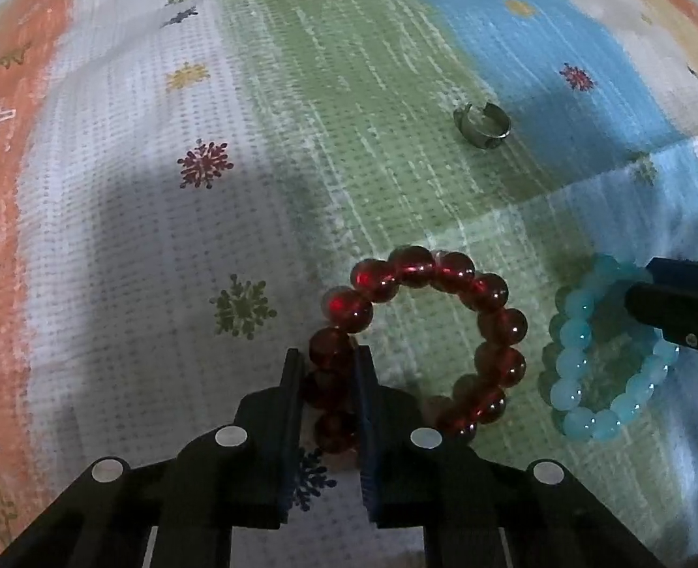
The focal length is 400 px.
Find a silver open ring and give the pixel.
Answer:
[481,126]

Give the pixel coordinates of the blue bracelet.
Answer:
(575, 338)

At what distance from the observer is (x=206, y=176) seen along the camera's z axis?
142mm

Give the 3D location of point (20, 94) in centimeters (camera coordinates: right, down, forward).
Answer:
(-20.0, -11.4, 16.2)

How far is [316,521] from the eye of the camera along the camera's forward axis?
103 mm

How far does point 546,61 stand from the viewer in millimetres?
171

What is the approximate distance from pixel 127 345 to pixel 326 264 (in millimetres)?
73

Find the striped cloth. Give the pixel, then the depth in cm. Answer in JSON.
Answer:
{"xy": [124, 227], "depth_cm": 13.4}

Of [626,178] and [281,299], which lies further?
[626,178]

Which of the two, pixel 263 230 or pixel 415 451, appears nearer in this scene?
pixel 415 451

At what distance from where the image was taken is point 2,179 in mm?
140

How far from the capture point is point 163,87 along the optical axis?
0.524 feet

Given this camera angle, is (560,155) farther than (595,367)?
Yes

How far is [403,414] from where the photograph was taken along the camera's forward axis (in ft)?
0.294

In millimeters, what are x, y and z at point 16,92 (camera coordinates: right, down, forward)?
(-206, -117, 163)

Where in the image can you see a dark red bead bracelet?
(496,292)

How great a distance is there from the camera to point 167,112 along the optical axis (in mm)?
154

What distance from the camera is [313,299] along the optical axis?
128 mm

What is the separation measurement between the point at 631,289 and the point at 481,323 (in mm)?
66

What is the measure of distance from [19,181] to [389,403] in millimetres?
190

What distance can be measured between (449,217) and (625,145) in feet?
0.365
